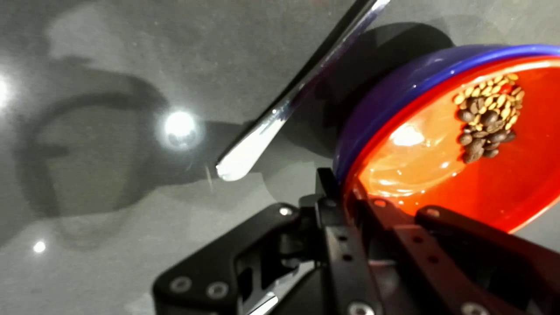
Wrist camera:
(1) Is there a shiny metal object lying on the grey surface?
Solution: Yes, a long, thin one
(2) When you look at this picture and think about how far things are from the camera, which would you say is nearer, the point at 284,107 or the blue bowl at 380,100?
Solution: The blue bowl, by the look of it.
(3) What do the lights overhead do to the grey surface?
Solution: They leave bright, glaring reflections
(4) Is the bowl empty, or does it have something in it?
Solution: The bowl has a small pile of bean-like or seed-like pieces in it.
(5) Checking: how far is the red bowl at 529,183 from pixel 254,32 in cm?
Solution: About 16.9 centimetres apart.
